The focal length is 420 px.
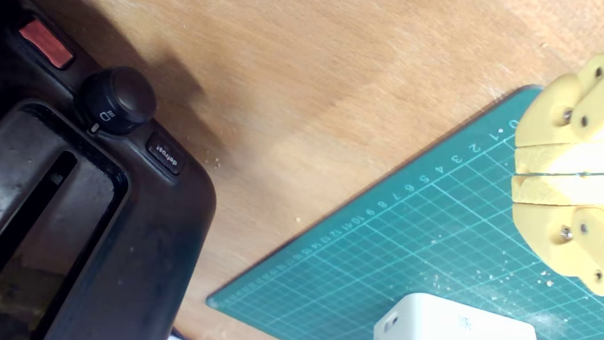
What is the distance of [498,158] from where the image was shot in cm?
29.8

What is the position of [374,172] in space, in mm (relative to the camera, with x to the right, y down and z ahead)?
(56, 2, 329)

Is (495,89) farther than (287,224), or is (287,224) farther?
(287,224)

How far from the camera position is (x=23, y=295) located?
18.3cm

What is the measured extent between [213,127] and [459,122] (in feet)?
0.570

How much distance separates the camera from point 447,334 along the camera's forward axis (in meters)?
0.405

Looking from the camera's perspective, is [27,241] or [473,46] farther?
[473,46]

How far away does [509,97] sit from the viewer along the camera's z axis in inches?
10.49

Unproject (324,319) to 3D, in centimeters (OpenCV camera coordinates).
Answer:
(2.7, 17.9, 50.5)

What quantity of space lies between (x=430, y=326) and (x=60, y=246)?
1.091 feet

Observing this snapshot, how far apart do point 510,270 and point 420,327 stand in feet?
0.313

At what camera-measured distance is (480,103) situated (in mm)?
273

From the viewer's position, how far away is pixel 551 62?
24.8 cm

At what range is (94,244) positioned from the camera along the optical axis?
0.706 ft

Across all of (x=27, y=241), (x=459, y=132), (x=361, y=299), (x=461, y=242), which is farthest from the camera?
(x=361, y=299)

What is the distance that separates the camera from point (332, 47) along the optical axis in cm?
26.1

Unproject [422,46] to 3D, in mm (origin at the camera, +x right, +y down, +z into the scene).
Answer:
(69, -71, 252)

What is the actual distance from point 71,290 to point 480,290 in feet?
1.163

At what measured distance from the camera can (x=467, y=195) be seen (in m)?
0.327

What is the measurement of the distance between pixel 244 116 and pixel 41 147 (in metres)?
0.138

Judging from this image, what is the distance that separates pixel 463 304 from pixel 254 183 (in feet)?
0.809

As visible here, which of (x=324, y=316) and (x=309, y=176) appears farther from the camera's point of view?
(x=324, y=316)

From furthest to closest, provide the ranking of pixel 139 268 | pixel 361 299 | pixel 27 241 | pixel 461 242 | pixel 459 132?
1. pixel 361 299
2. pixel 461 242
3. pixel 459 132
4. pixel 139 268
5. pixel 27 241
